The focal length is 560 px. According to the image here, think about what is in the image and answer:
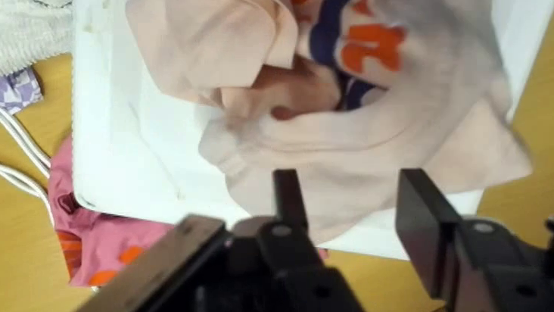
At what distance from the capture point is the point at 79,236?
0.530 meters

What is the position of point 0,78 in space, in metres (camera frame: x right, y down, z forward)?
(-0.240, -0.068, 0.473)

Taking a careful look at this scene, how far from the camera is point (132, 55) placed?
0.328 meters

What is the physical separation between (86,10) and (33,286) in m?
0.388

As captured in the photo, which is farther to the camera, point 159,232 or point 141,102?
point 159,232

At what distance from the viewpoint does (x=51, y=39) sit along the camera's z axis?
430 millimetres

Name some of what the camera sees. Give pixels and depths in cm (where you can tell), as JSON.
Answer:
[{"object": "upturned white box", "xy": [119, 135], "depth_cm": 34.8}, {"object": "crumpled peach cloth", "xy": [425, 127]}, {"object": "pink cloth", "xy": [107, 229], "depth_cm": 48.2}]

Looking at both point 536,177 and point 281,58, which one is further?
point 536,177

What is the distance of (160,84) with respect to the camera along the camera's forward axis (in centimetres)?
31.1

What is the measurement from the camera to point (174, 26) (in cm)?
28.5

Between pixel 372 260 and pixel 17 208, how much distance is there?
0.365 m

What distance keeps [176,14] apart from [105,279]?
0.970 feet

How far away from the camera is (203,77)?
0.285m

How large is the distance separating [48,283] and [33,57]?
0.260m

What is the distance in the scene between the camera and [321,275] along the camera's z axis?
103 mm

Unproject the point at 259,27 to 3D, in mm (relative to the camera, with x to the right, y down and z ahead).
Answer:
(-9, -63, 272)

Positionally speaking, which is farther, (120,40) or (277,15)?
(120,40)

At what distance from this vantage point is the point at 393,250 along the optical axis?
14.44 inches
